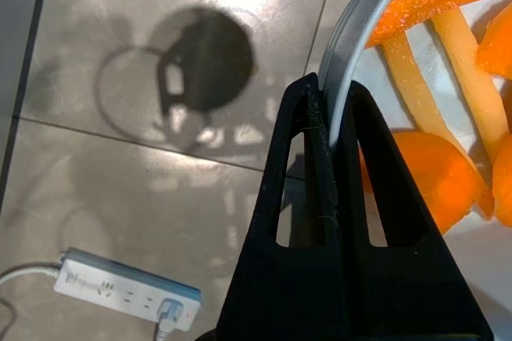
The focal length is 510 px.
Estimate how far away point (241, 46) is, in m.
0.720
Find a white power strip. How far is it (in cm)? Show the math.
Location: (111, 284)
Edges: (60, 269), (198, 311)
Apparent span = √((198 - 60)² + (311 - 269)²) = 144 px
Physical span ≈ 20.7 cm
Distance = focal length × physical span / apparent span = 510 × 20.7 / 144 = 73.3 cm
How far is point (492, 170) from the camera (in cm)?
14.6
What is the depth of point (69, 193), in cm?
71.9
